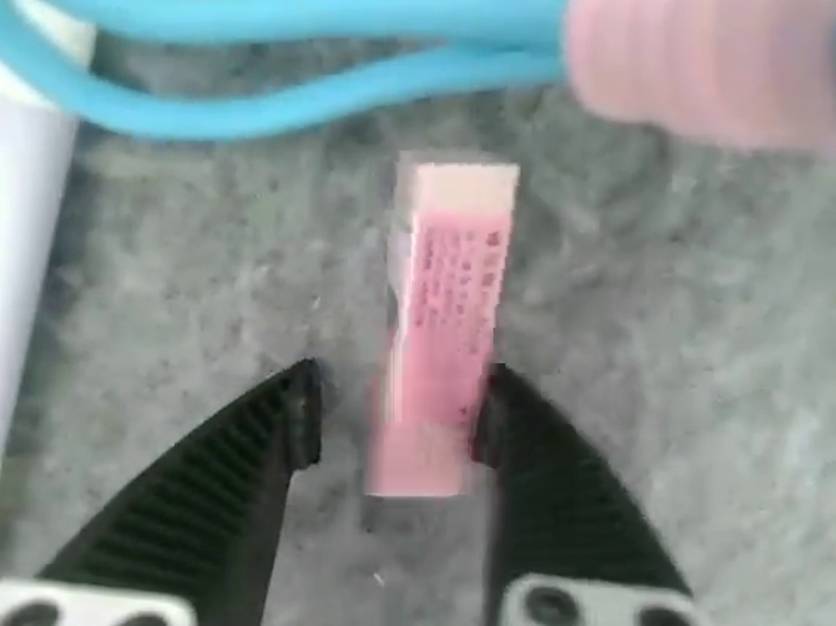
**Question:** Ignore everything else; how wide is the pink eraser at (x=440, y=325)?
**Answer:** 1.7 cm

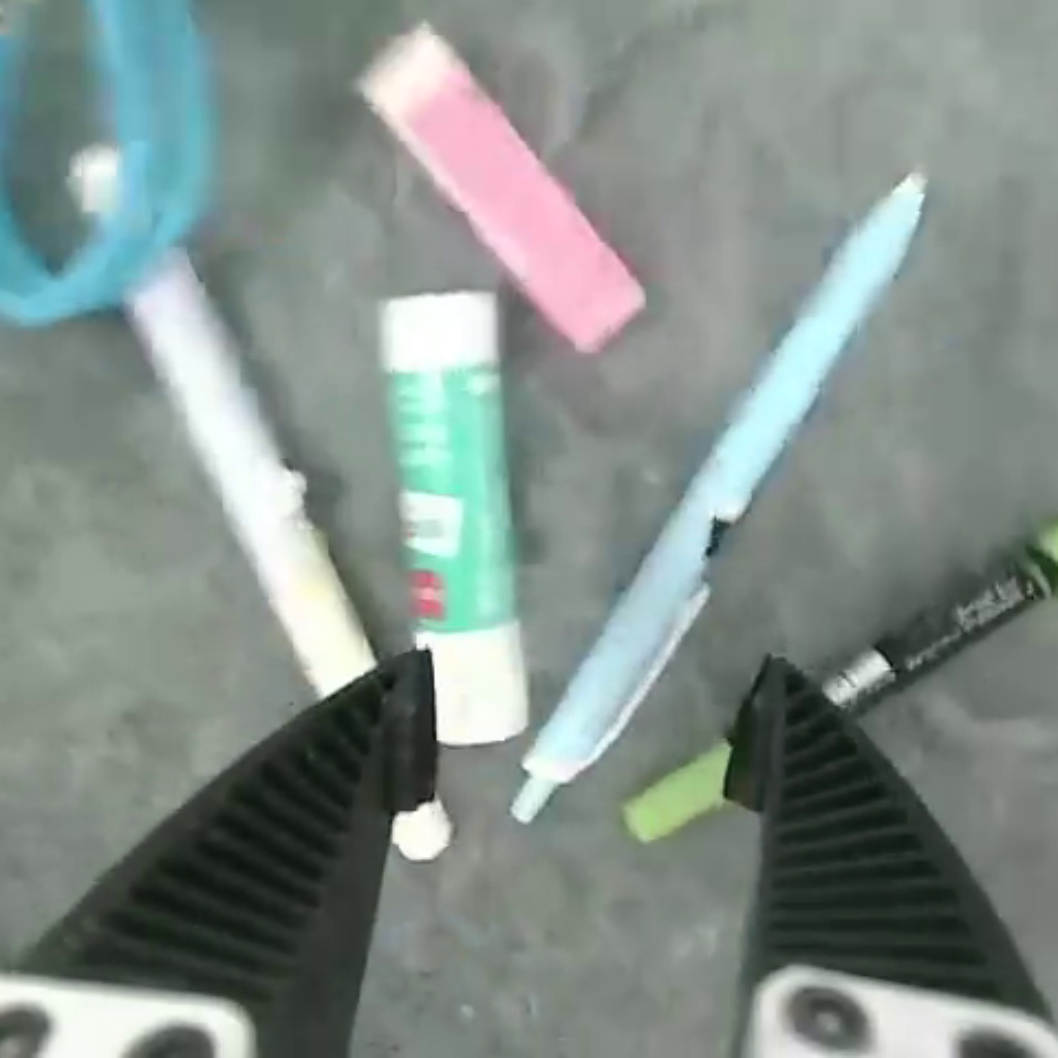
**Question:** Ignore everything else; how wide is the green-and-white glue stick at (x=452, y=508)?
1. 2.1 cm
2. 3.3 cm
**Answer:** 1. 2.1 cm

